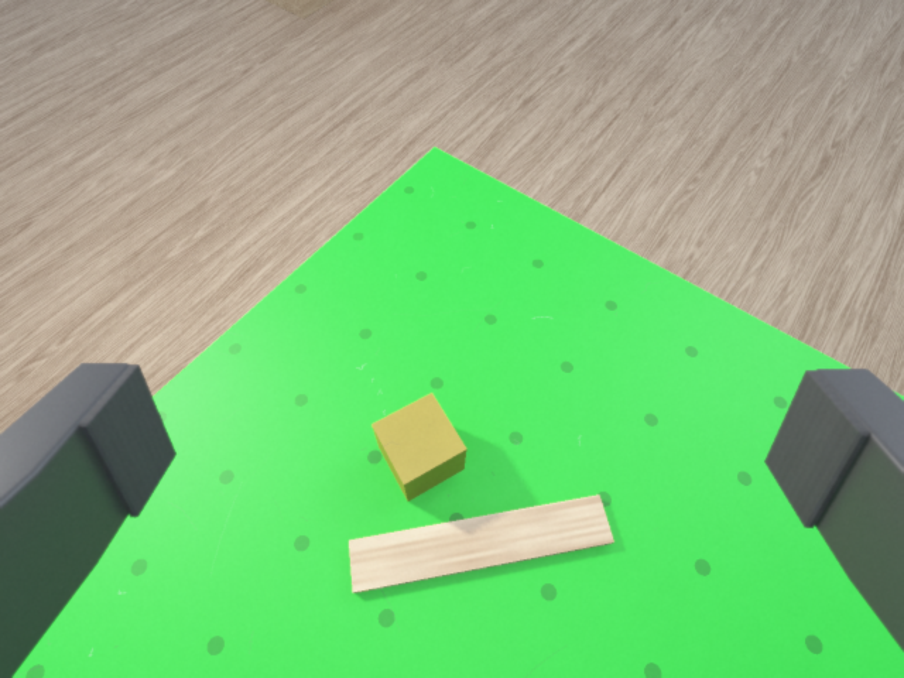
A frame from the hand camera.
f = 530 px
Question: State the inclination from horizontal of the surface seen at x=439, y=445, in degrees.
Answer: 0

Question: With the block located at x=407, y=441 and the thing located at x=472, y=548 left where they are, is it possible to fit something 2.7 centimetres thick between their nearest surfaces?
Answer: no

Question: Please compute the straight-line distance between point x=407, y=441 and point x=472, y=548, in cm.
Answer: 6.3

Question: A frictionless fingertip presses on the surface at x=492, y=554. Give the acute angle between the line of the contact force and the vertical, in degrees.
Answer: 0

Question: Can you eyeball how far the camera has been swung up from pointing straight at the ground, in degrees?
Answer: 30

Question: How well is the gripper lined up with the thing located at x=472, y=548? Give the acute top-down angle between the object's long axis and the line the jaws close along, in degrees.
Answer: 11

